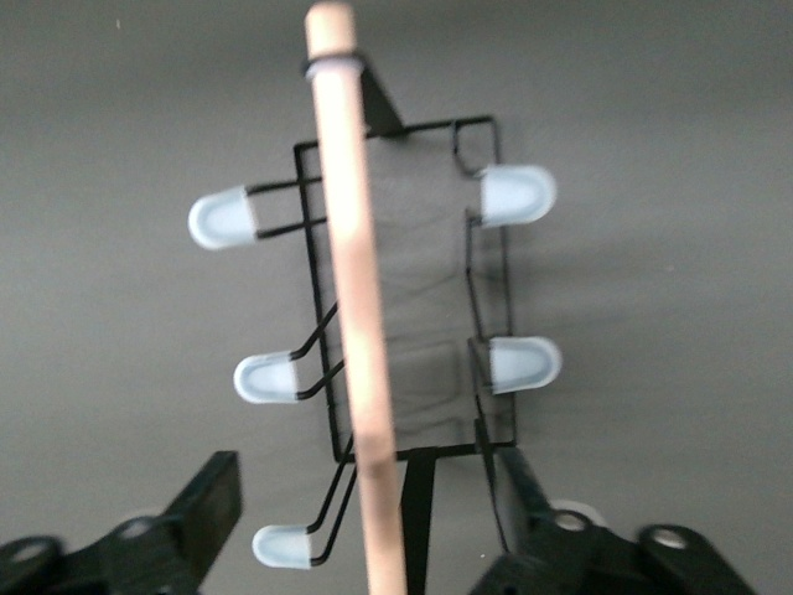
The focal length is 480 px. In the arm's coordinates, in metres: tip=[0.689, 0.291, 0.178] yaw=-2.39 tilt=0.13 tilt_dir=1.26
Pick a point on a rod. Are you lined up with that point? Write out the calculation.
Rod: pixel (335, 77)
Where the gripper would land: (370, 484)
Gap right in the image: about -0.006 m
Gap up in the image: about 0.130 m
Image right, in the arm's axes = (cos(yaw), sin(yaw)) = (cos(-2.39), sin(-2.39)) = (-0.731, -0.683)
Image up, in the arm's axes = (-sin(yaw), cos(yaw)) = (0.683, -0.731)
Move = gap right * image right + gap up * image up = -0.006 * (-0.731, -0.683) + 0.130 * (0.683, -0.731) = (0.093, -0.091) m
Target = tip + move = (0.689, 0.291) + (0.093, -0.091) = (0.782, 0.200) m
Length of the move = sqrt(0.093^2 + (-0.091)^2) = 0.130 m
Lined up (within 0.02 m)? 0.130 >= 0.02, so no
